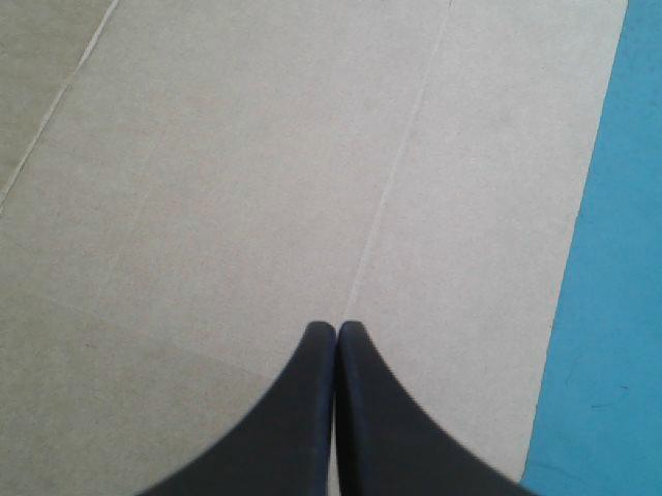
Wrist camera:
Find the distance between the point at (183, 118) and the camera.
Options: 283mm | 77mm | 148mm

283mm

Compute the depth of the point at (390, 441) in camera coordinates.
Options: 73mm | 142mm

73mm

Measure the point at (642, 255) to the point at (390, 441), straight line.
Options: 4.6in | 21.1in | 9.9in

9.9in

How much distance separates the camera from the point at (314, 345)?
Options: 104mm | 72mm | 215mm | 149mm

104mm

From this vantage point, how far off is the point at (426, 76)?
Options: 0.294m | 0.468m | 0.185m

0.294m

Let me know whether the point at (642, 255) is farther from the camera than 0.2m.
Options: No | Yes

Yes

